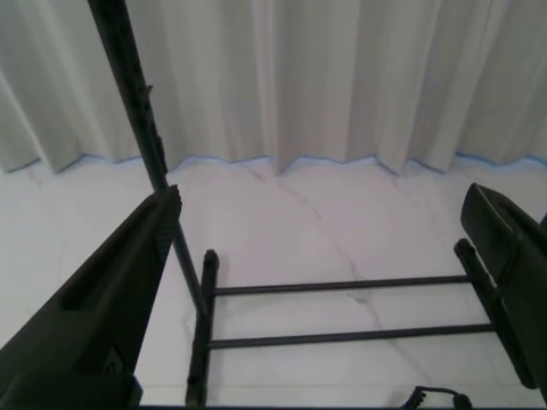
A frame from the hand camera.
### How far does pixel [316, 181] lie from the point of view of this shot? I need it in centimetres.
131.2 centimetres

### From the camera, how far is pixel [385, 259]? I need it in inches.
41.3 inches

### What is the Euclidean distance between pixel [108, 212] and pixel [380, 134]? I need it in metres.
0.958 metres

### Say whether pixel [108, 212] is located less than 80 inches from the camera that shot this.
yes

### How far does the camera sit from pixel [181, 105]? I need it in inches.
50.6 inches

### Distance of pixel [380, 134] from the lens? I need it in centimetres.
130.3 centimetres

